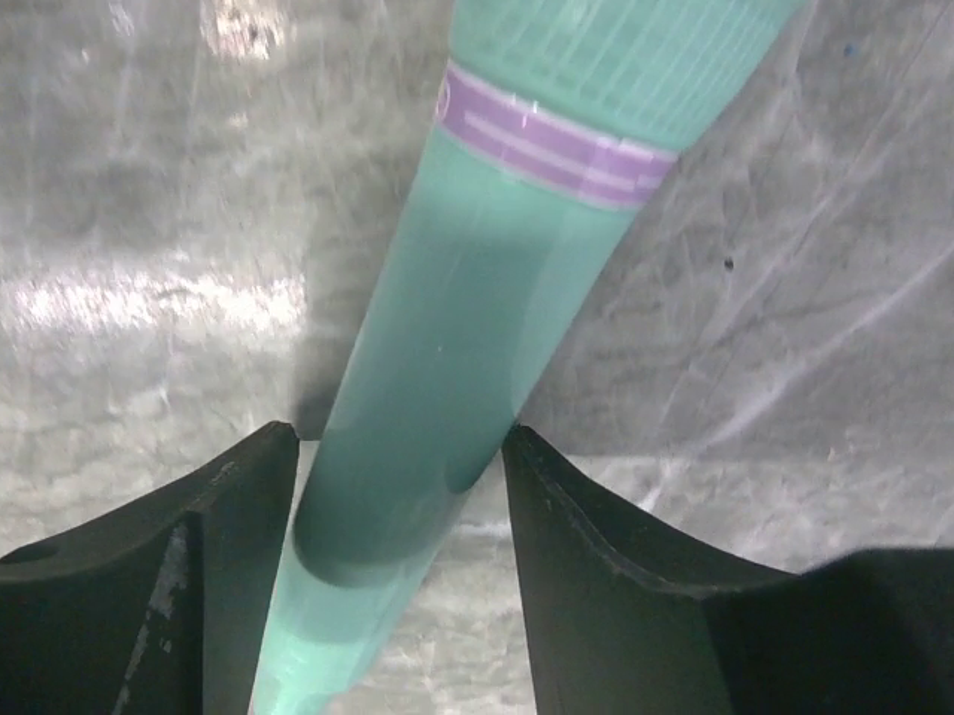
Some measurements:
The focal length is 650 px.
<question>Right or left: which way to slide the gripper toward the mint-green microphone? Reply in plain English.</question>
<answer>Relative to the end effector, the mint-green microphone falls on the right.</answer>
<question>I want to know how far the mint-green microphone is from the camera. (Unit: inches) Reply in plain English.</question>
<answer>From the viewpoint of this photo, the mint-green microphone is 3.3 inches away.</answer>
